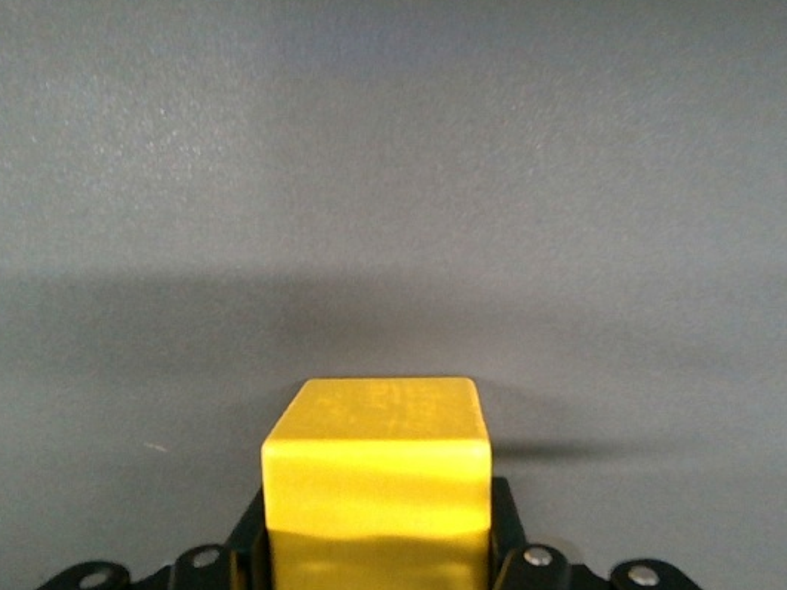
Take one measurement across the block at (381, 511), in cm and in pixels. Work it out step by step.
Actual span ≈ 4.9 cm
Edges: (266, 511), (489, 511)
Apparent span = 489 − 266 = 223 px
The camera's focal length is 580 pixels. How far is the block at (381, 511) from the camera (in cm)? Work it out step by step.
Distance = focal length × actual span / apparent span = 580 × 4.9 / 223 = 12.7 cm
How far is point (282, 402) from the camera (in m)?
0.165
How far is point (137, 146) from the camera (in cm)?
15.3
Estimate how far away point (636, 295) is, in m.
0.161
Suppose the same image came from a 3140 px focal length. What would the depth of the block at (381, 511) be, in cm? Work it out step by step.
Distance = focal length × actual span / apparent span = 3140 × 4.9 / 223 = 69.0 cm
